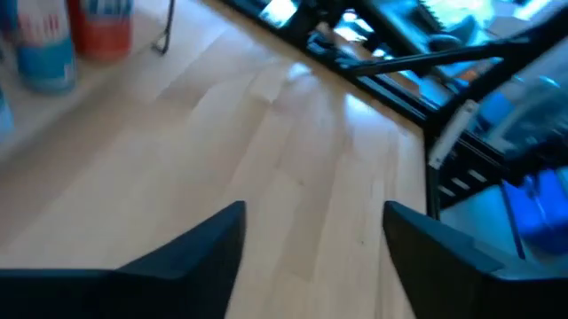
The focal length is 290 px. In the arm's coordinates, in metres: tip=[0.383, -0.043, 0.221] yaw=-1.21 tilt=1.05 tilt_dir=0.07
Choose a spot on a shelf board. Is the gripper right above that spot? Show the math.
Shelf board: pixel (38, 109)
Going straight down, the gripper lands at: (190, 308)
Gap right in the image: about -0.181 m
Gap up in the image: about 0.151 m
Image right, in the arm's axes = (cos(yaw), sin(yaw)) = (cos(-1.21), sin(-1.21)) = (0.353, -0.936)
Image up, in the arm's axes = (-sin(yaw), cos(yaw)) = (0.936, 0.353)
Move = gap right * image right + gap up * image up = -0.181 * (0.353, -0.936) + 0.151 * (0.936, 0.353) = (0.077, 0.223) m
Goal = tip + move = (0.383, -0.043) + (0.077, 0.223) = (0.460, 0.180) m
Distance to move = sqrt(0.077^2 + 0.223^2) = 0.236 m
Lined up (within 0.02 m)? 0.236 >= 0.02, so no
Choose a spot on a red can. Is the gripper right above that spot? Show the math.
Red can: pixel (101, 17)
Going straight down, the gripper lands at: (190, 308)
Gap right in the image: about -0.154 m
Gap up in the image: about 0.230 m
Image right, in the arm's axes = (cos(yaw), sin(yaw)) = (cos(-1.21), sin(-1.21)) = (0.353, -0.936)
Image up, in the arm's axes = (-sin(yaw), cos(yaw)) = (0.936, 0.353)
Move = gap right * image right + gap up * image up = -0.154 * (0.353, -0.936) + 0.230 * (0.936, 0.353) = (0.161, 0.225) m
Goal = tip + move = (0.383, -0.043) + (0.161, 0.225) = (0.544, 0.182) m
Distance to move = sqrt(0.161^2 + 0.225^2) = 0.277 m
Lined up (within 0.02 m)? 0.277 >= 0.02, so no
